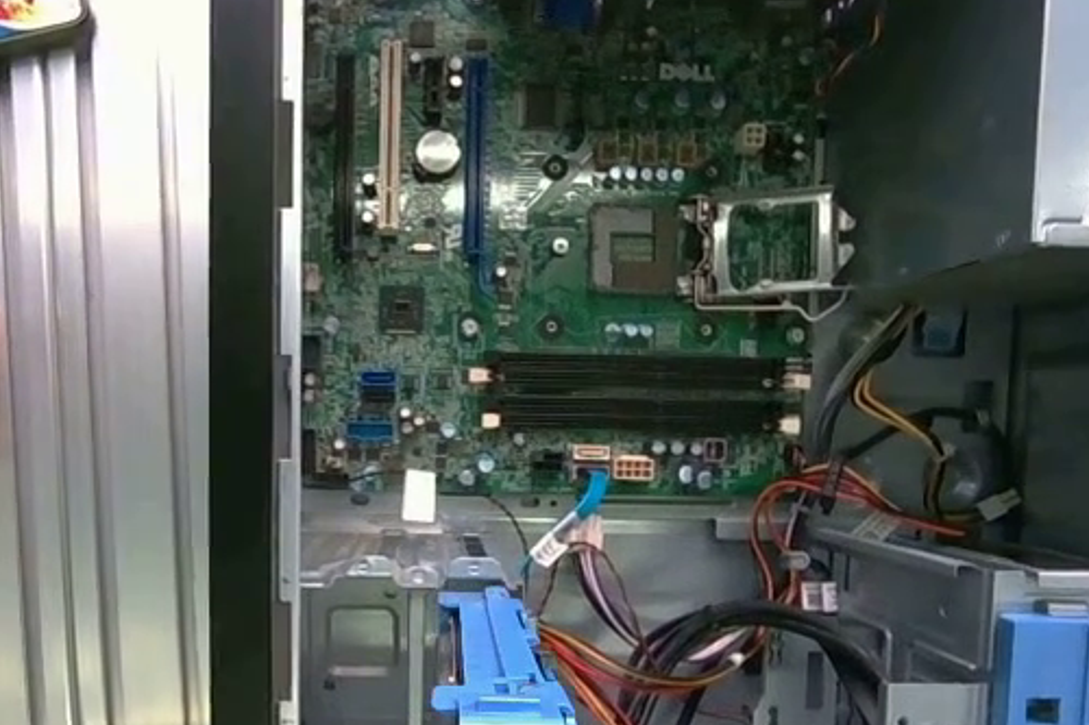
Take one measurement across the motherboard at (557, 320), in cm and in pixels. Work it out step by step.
Real span ≈ 22.7 cm
Edge pixels: (553, 490), (565, 7)
Apparent span = √((565 − 553)² + (490 − 7)²) = 483 px
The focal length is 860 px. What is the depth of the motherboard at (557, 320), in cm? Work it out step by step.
Distance from the camera = focal length × real span / apparent span = 860 × 22.7 / 483 = 40.4 cm
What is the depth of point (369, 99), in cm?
40.4
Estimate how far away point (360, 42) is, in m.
0.404
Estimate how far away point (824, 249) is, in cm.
39.0
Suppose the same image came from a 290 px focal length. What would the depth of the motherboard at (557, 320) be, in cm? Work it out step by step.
Distance from the camera = focal length × real span / apparent span = 290 × 22.7 / 483 = 13.6 cm
